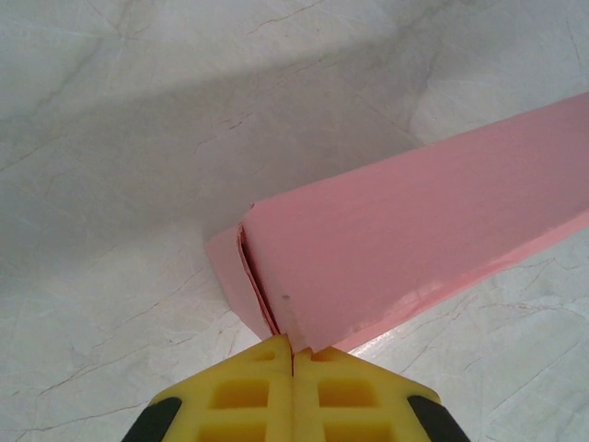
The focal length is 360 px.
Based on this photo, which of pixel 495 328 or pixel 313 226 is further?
pixel 495 328

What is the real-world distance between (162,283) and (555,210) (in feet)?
0.539

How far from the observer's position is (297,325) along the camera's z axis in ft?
0.275

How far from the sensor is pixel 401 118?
235 millimetres

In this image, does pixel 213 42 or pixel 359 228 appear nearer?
pixel 359 228

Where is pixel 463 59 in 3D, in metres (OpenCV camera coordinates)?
(0.124, -0.116, 0.256)

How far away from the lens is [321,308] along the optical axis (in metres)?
0.086

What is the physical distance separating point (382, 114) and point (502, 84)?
0.112 metres

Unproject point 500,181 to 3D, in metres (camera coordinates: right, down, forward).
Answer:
(0.066, -0.013, 0.112)

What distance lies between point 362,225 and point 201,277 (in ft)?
0.372

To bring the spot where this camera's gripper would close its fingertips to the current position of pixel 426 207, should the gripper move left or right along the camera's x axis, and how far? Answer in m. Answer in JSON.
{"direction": "right", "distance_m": 0.039}

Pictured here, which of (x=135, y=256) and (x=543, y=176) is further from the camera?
(x=135, y=256)

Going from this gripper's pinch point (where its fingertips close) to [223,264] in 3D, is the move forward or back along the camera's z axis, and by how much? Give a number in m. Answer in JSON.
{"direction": "forward", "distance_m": 0.090}

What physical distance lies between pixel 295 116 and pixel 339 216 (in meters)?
0.126

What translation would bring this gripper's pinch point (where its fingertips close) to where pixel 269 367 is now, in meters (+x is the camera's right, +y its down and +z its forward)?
(-0.005, -0.005, -0.019)

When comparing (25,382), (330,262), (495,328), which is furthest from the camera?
(495,328)

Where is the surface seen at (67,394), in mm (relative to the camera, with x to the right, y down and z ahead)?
(-101, 79, 163)

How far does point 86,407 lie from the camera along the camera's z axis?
6.52 inches

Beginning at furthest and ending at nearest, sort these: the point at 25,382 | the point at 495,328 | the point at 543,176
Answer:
the point at 495,328
the point at 25,382
the point at 543,176

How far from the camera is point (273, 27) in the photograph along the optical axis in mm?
208

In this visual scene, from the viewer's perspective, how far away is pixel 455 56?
253 millimetres

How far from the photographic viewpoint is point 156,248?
180 mm

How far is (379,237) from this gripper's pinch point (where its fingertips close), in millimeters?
39

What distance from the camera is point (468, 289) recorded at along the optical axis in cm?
24.5

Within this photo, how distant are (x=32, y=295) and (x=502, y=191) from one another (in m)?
0.193

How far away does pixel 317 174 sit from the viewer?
8.35 inches
